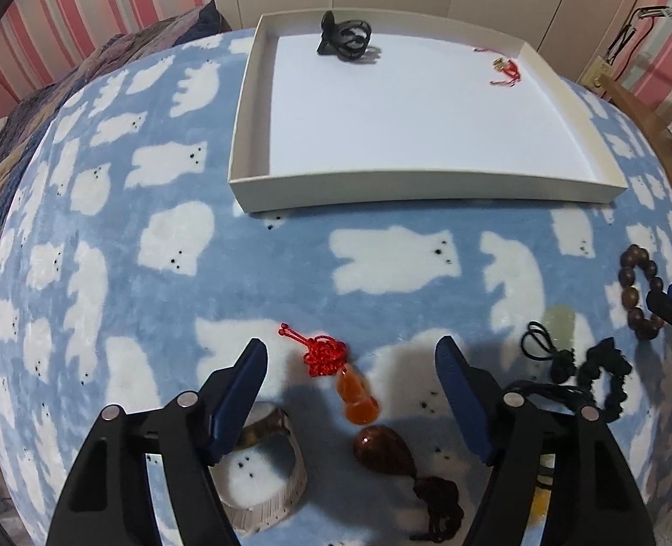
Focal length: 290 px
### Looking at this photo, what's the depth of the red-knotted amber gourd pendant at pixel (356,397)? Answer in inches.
5.3

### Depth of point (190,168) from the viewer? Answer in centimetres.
18.0

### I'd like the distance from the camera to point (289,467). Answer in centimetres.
12.7

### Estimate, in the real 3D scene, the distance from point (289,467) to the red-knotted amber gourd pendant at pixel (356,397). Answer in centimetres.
5.5

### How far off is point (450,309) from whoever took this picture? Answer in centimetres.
15.4

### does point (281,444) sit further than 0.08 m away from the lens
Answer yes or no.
yes

